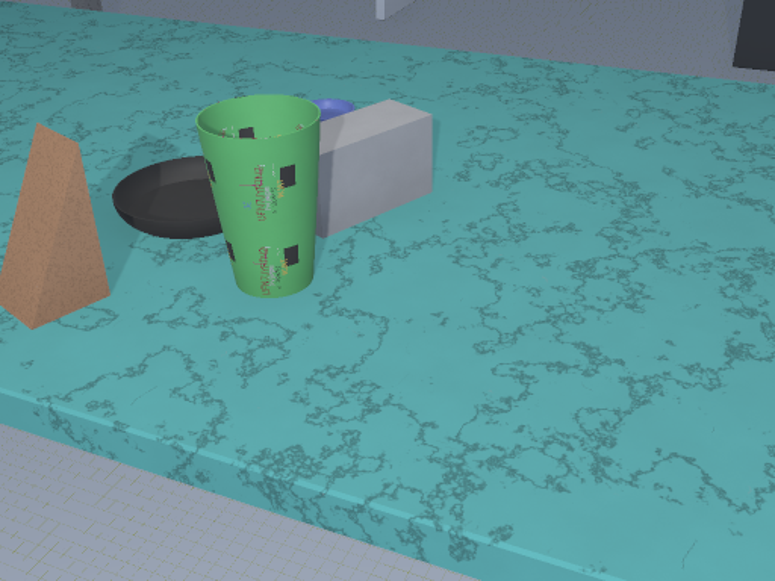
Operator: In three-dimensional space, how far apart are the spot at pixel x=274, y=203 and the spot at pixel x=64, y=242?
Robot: Roughly 139 mm.
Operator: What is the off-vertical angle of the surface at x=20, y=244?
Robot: Roughly 27 deg.
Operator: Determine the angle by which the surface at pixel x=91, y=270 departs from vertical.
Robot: Roughly 0 deg.
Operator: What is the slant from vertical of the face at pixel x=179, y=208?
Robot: Roughly 90 deg.
